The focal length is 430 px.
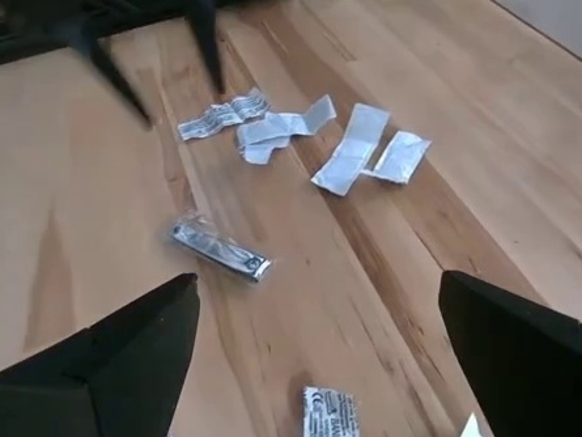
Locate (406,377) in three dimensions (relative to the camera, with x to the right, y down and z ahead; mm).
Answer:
(62, 86, 231)

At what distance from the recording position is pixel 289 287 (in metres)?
0.27

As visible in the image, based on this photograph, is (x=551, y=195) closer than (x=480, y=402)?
No

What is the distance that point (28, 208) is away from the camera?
1.073 feet

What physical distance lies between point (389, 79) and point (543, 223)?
0.608 ft

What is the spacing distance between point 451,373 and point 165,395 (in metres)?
0.19

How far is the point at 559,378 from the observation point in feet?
0.22

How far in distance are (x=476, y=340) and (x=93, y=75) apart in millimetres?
453

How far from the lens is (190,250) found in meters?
0.29

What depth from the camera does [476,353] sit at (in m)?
0.09

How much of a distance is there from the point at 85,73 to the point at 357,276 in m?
0.36

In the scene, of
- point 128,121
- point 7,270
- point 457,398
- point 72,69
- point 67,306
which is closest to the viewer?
point 457,398

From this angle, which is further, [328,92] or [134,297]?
[328,92]

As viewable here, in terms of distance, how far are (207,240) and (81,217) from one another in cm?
10.7

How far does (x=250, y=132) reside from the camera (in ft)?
1.16

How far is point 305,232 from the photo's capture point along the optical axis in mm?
294

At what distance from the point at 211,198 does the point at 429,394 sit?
196mm

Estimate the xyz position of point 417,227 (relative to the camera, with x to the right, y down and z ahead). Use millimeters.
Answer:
(86, 6, 290)

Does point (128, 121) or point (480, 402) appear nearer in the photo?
point (480, 402)

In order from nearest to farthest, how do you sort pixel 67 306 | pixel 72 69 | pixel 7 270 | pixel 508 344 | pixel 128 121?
pixel 508 344 → pixel 67 306 → pixel 7 270 → pixel 128 121 → pixel 72 69

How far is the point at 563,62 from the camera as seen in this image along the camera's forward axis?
1.262ft

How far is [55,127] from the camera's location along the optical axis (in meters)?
0.39

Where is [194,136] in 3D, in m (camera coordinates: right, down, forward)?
(-0.082, -0.070, 0.360)
